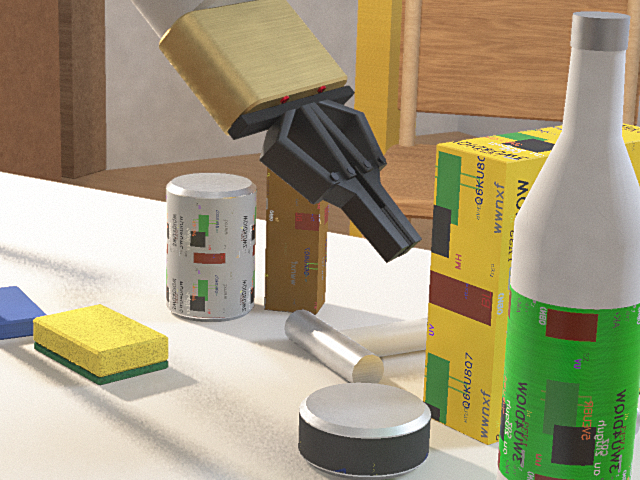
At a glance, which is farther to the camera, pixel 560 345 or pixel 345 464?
pixel 345 464

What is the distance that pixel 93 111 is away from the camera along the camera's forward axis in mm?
4227

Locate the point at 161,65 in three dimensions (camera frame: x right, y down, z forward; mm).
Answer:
(-477, -525, 4346)

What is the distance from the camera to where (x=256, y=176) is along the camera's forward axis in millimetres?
4306

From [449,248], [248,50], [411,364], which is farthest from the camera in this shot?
[411,364]

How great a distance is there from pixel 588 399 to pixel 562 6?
1783mm

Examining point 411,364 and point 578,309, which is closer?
point 578,309

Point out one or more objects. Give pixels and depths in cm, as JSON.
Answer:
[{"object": "sponge", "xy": [101, 344], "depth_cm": 105.1}, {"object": "can", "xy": [210, 246], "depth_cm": 116.1}]

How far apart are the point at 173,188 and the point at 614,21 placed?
1.653 feet

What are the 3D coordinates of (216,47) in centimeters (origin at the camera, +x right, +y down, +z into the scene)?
(-5.0, -9.3, 69.5)

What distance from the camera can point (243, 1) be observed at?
29.03 inches

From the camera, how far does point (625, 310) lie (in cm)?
77.3

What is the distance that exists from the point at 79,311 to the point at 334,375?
207 mm

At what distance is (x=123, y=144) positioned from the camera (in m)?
4.339

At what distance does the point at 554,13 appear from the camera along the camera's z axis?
2481 mm

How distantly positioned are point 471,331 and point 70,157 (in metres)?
3.350

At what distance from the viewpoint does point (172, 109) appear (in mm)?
4403

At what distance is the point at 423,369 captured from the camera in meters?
1.093
